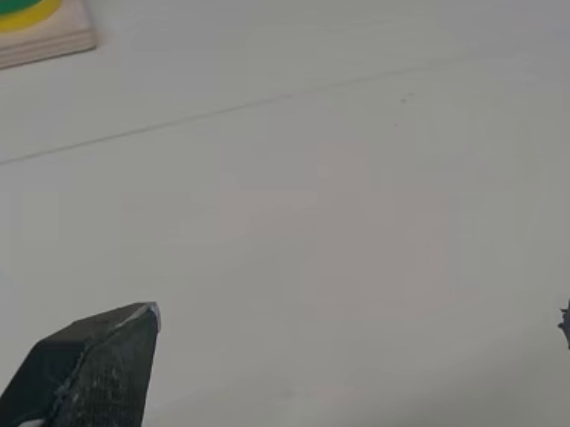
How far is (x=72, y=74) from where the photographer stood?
32.1cm

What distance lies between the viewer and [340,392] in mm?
170

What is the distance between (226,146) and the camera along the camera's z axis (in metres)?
0.271

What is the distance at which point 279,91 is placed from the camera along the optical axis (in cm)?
29.8

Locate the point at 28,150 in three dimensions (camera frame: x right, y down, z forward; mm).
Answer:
(-115, -28, 280)

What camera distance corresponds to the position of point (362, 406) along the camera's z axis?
6.47 inches

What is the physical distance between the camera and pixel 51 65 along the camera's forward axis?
1.071 feet

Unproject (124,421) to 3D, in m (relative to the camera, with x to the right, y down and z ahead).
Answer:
(-0.022, 0.029, 0.083)

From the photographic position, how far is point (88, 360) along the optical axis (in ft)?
0.241

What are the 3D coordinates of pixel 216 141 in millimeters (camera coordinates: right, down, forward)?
(-30, -32, 275)

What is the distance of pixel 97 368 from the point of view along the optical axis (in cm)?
7.5

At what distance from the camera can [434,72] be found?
30.2cm
